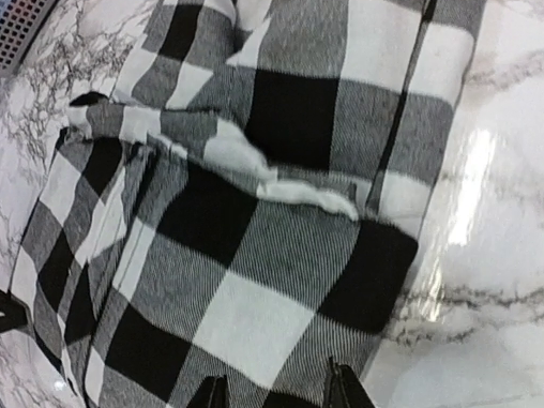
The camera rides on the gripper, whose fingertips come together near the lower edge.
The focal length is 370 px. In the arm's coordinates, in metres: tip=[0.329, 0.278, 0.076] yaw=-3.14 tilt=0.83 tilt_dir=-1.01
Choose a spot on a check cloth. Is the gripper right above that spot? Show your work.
Check cloth: at (225, 222)
Going straight down, the gripper lands at: (319, 364)
Offset right in the picture: about -0.037 m
Offset up in the picture: about 0.055 m
Picture right, in the arm's axes = (cos(yaw), sin(yaw)) = (cos(-3.14), sin(-3.14)) = (-1.000, -0.002)
Picture up, in the arm's axes = (-sin(yaw), cos(yaw)) = (0.002, -1.000)
Move = offset right * picture right + offset up * picture up = -0.037 * (-1.000, -0.002) + 0.055 * (0.002, -1.000) = (0.037, -0.055) m
Target = tip + move = (0.329, 0.278) + (0.037, -0.055) = (0.366, 0.223) m
Distance to move = sqrt(0.037^2 + (-0.055)^2) = 0.066 m
Lined up (within 0.02 m)? 0.066 >= 0.02, so no
